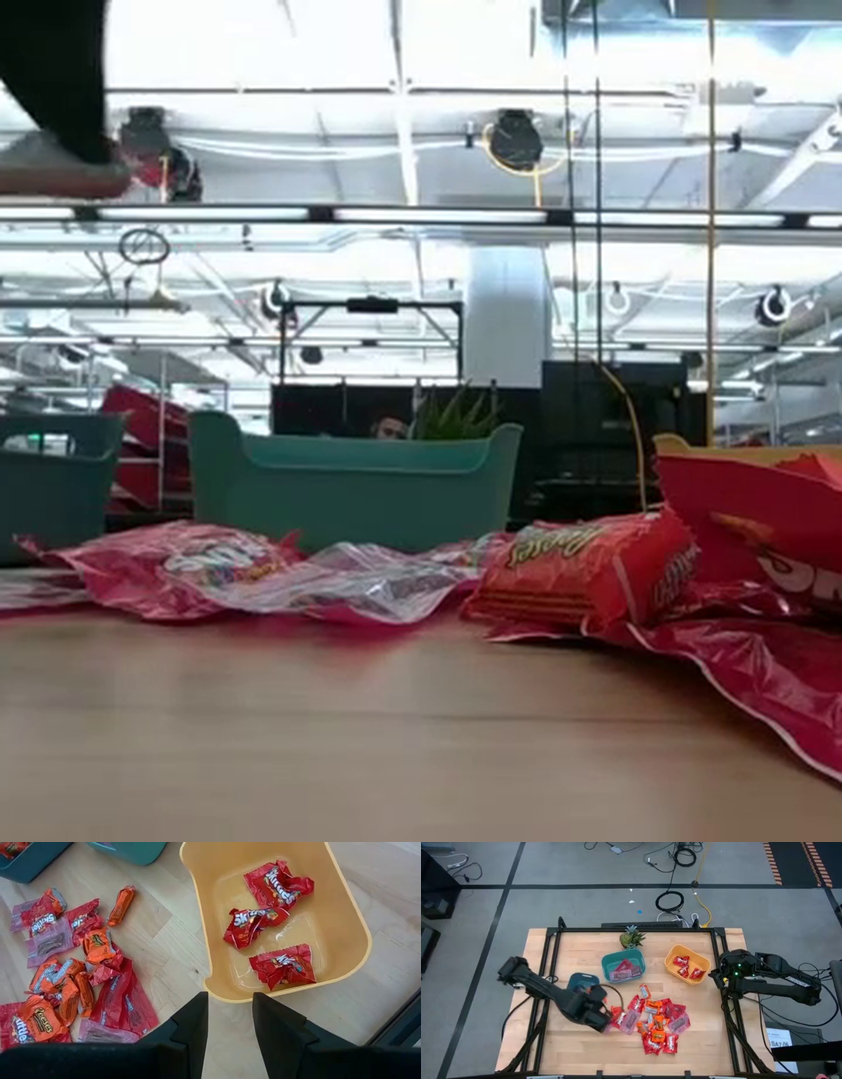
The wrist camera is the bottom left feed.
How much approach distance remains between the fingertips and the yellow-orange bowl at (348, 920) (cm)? 8.9 cm or so.
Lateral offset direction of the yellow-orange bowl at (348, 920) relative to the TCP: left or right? Right, as far as I can tell.
